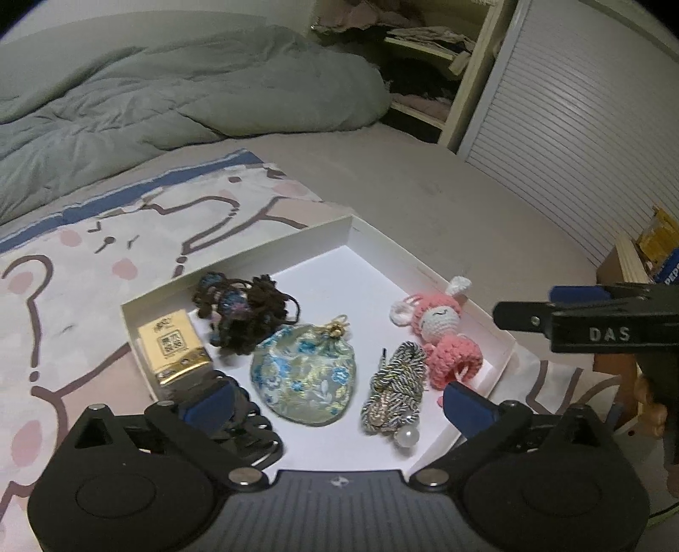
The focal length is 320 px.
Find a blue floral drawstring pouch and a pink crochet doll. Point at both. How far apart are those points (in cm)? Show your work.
Blue floral drawstring pouch: pixel (306, 374), depth: about 25.9 cm
Pink crochet doll: pixel (446, 331), depth: about 31.2 cm
Offset across the image: about 14.1 cm
Depth offset = 31.2 - 25.9 = 5.3 cm
Straight-line distance = sqrt(offset across the image^2 + depth offset^2) = sqrt(14.1^2 + 5.3^2) = 15.1 cm
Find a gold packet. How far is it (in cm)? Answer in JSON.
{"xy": [173, 346], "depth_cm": 25.0}
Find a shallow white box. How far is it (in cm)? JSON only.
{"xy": [384, 244], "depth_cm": 39.9}
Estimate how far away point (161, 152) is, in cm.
56.2
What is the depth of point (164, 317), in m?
0.269
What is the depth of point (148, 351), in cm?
24.2
